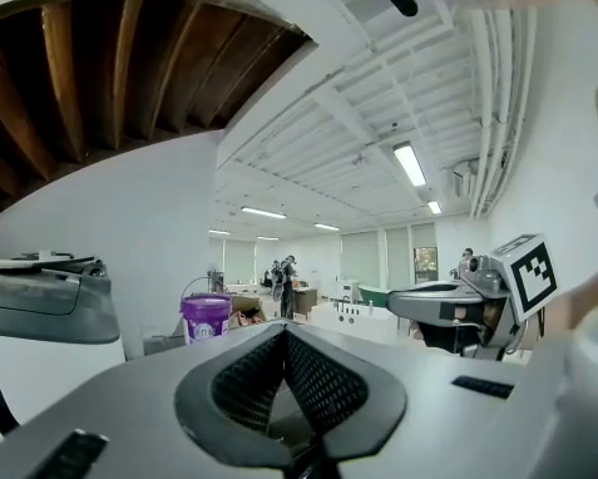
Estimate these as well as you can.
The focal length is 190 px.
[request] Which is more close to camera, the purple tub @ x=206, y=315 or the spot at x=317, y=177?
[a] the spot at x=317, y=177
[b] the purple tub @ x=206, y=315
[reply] b
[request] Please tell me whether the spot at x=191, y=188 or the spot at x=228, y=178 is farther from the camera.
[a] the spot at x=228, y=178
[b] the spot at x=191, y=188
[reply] a
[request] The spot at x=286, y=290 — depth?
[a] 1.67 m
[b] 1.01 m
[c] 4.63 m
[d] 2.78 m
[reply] c
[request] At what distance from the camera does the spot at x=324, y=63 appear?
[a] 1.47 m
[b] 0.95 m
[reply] b
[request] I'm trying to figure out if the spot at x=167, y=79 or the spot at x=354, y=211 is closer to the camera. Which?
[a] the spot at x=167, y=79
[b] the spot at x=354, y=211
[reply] a
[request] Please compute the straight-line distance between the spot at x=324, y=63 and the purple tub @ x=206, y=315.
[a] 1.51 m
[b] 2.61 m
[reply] a
